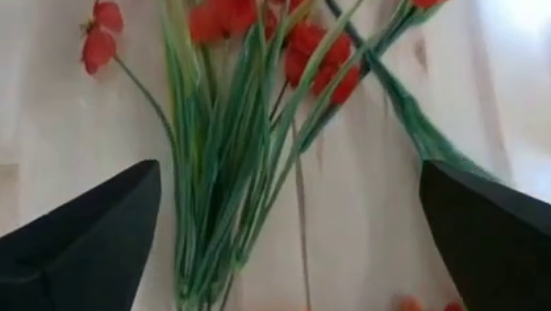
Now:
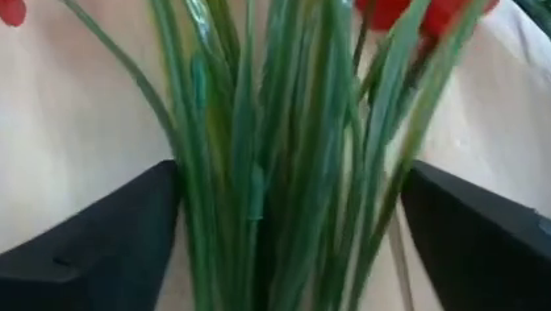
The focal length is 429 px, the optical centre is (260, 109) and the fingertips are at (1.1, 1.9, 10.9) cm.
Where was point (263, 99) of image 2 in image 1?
[224, 121]
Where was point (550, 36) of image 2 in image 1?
[394, 104]
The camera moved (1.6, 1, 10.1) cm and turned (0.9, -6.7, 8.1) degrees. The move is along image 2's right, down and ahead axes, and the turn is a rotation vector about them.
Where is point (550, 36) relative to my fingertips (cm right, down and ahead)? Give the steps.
Same point in image 1: (394, 104)
Lens distortion: small
With the camera's turn undone = (394, 104) rotated by (-0.9, 6.7, -8.1) degrees = (449, 87)
Parallax in x = 449 - 550 = -101 px
Pixels from centre = 449 - 260 = 189 px
Depth = (focal length * move right - pixels from centre * move ahead) / parallax = (429 * 1.6 - 189 * 10.1) / (-101) = (686.4 - 1908.9) / (-101) = -1222.5 / (-101) = 12.1 cm
Right of the camera = (x - centre x) * depth / focal length = (550 - 260) * 12.1 / 429 = 8.2 cm
Down from the camera = (y - centre y) * depth / focal length = (36 - 109) * 12.1 / 429 = -2.1 cm
Offset = (right, down, depth) - fingertips = (8.2, -2.1, 12.1) - (1.1, 1.9, 10.9) = (7.1, -4.0, 1.2) cm
If I closed now, would that point be between the fingertips? no
